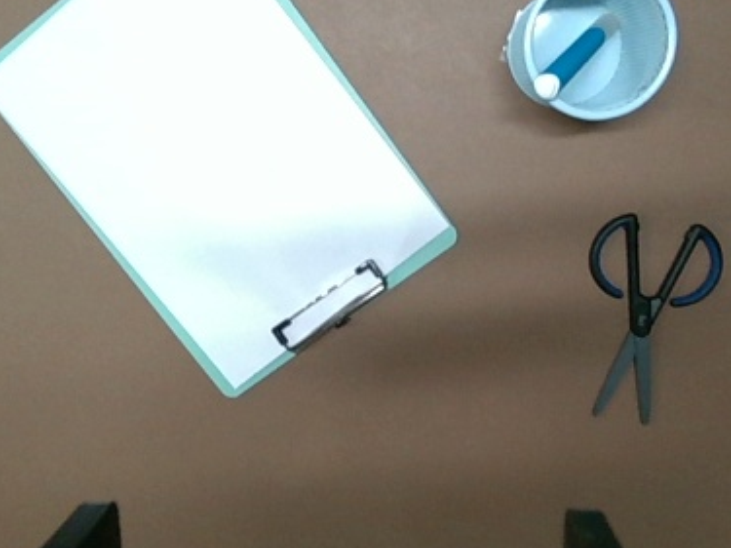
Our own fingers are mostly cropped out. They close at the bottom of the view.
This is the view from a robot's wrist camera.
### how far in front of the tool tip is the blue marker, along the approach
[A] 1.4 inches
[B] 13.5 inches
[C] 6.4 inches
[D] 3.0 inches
B

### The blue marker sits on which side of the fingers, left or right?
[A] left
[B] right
B

